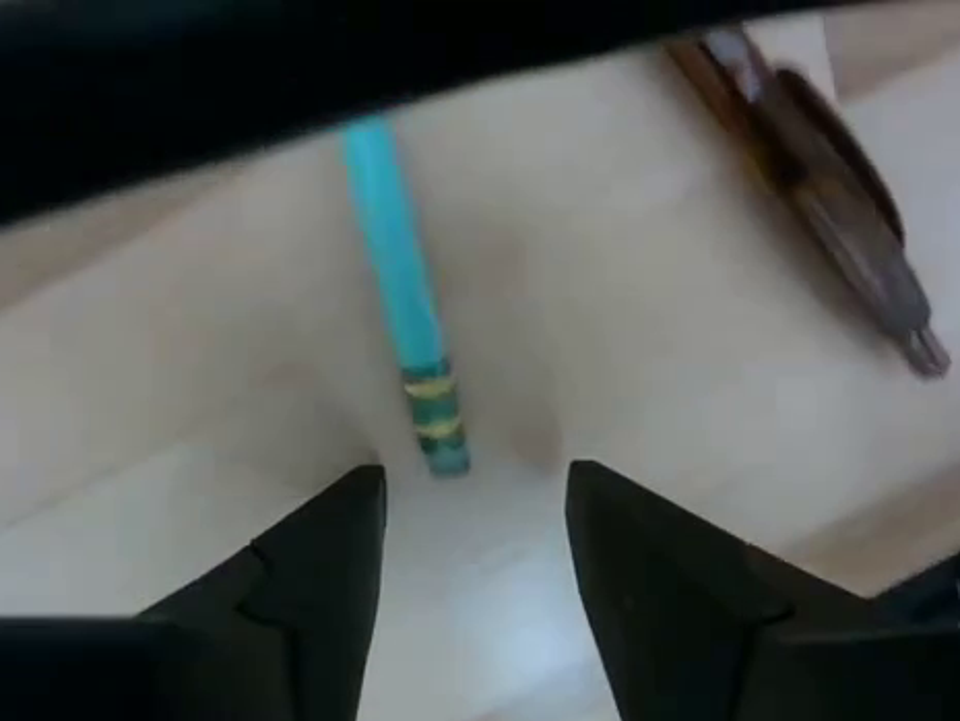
Question: Figure out whether the teal pen @ <403, 290> lies left or right of the hand.
Answer: left

Question: Along the gripper frame's vertical axis, how far is the teal pen @ <403, 290> from where the gripper points? (Unit: cm) A rough figure will do.
Answer: 3 up

